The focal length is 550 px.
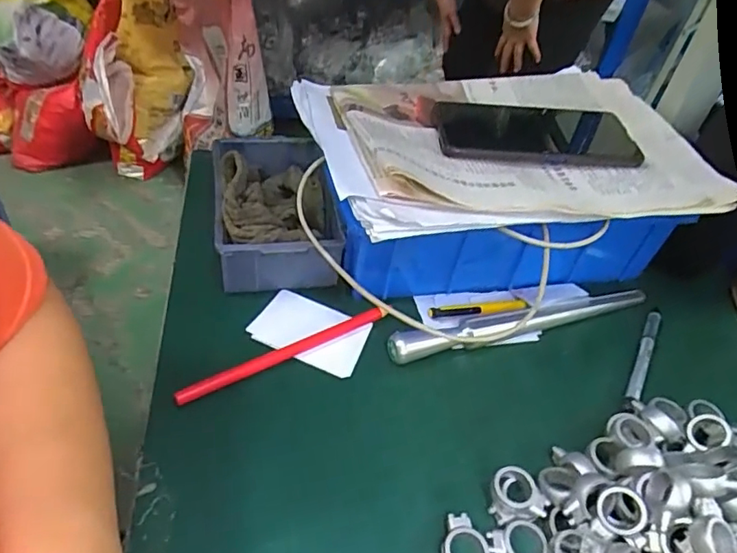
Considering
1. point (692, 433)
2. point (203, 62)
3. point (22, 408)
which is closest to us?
point (22, 408)

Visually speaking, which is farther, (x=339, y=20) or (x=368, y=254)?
(x=339, y=20)

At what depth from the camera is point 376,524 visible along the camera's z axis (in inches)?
12.52

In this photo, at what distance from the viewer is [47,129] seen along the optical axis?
2.021 m

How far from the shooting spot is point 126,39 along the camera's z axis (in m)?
1.973

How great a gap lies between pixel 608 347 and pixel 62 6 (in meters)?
2.400

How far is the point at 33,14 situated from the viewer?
76.46 inches

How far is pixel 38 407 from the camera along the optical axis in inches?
9.72

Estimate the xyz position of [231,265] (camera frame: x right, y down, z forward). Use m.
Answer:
(-0.101, -0.008, 0.402)

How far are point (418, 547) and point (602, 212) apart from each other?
0.255 metres

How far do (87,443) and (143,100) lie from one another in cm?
182.9

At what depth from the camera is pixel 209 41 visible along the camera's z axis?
1788 millimetres

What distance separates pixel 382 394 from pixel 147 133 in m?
1.756

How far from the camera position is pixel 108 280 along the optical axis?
1492 mm

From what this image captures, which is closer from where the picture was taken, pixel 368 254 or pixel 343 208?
pixel 343 208

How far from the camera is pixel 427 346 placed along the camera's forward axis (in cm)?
39.8

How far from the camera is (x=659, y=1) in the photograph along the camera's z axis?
5.060ft

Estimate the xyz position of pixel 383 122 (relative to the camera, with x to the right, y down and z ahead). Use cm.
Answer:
(1.2, -12.2, 43.2)

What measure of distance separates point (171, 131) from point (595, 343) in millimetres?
1685

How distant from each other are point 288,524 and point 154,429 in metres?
0.103

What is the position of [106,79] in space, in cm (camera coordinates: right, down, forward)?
(-82.1, -61.7, 171.2)

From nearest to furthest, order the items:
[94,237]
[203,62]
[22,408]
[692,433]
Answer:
[22,408]
[692,433]
[94,237]
[203,62]

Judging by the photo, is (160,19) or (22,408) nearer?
(22,408)
